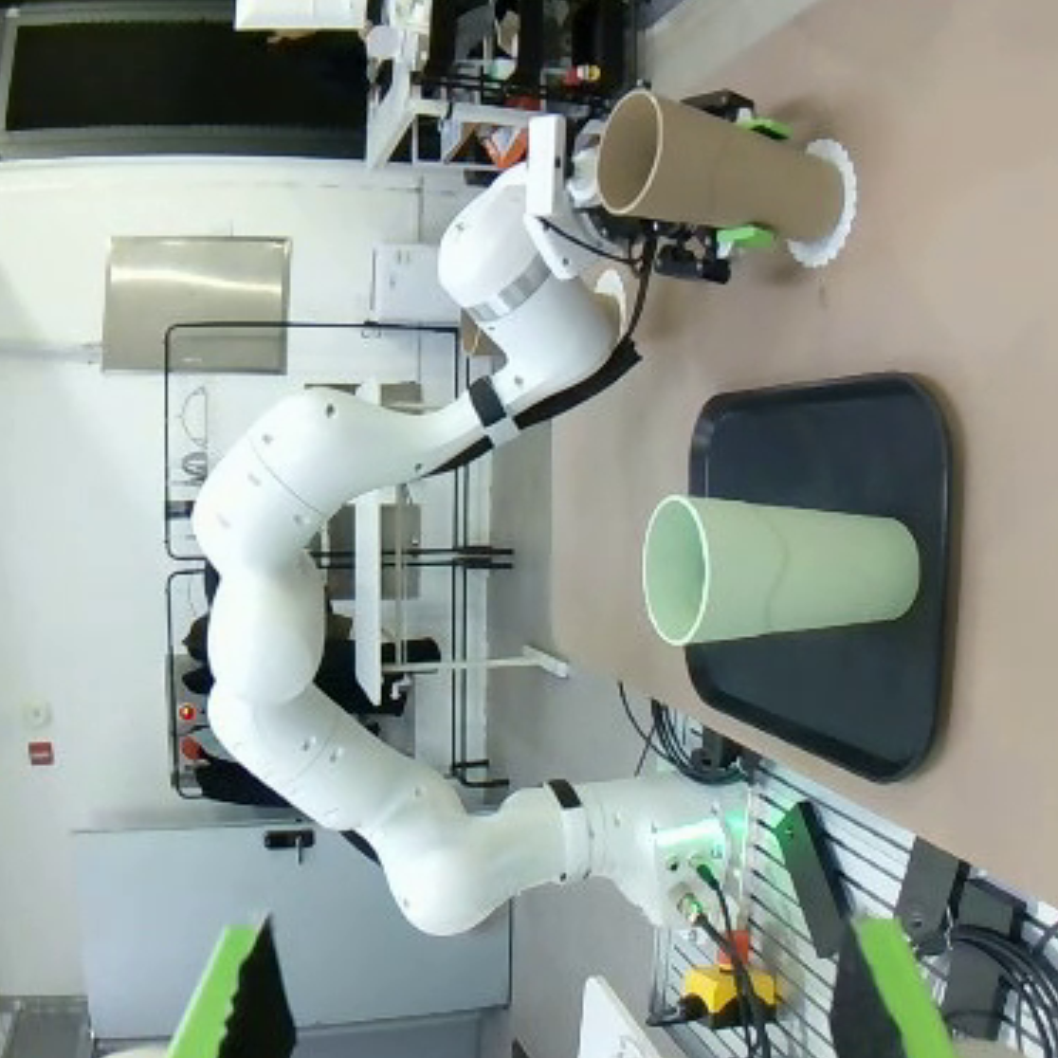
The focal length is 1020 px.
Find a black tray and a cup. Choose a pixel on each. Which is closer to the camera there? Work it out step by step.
Black tray: at (854, 445), depth ≈ 66.0 cm
Cup: at (735, 567), depth ≈ 55.1 cm
Compare the depths: 55.1 < 66.0
Closer to the camera: cup
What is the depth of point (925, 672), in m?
0.597
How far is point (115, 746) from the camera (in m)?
4.367
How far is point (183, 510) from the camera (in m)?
4.237
